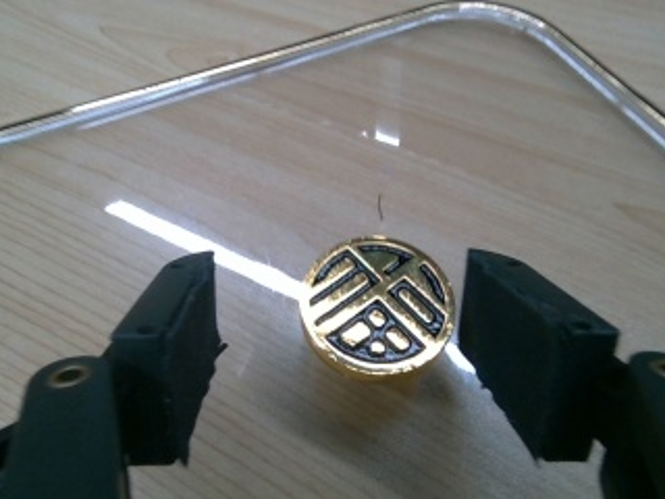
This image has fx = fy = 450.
In camera coordinates, the surface at x=614, y=416 has a depth of 2.6 inches.
Along the camera's viewing axis, the surface at x=306, y=240 is 5.5 inches out.
Measured from the camera, the surface at x=183, y=350 is 2.8 inches away.
The vector from the surface at x=614, y=416 to the surface at x=479, y=456 has a length of 1.9 inches.
Relative to the camera, the surface at x=127, y=398 sits at a depth of 2.5 inches.
From the lens, the surface at x=479, y=456 is about 4.3 inches away.
